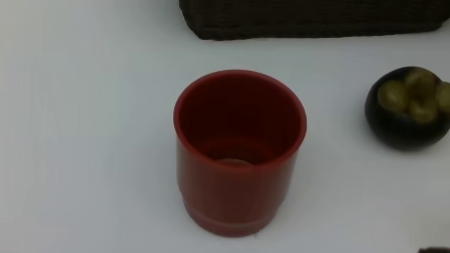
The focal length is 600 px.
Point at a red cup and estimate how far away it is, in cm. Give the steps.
Position in the image: (238, 120)
Edge pixels: (239, 71), (239, 236)
Size in the image = 236 − 71 = 165 px
Actual size ≈ 11.0 cm
Depth = focal length × actual size ÷ size in the image = 600 × 11.0 ÷ 165 = 40.0 cm
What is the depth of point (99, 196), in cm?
42.6
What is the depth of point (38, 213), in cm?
41.6
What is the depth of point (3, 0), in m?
0.56
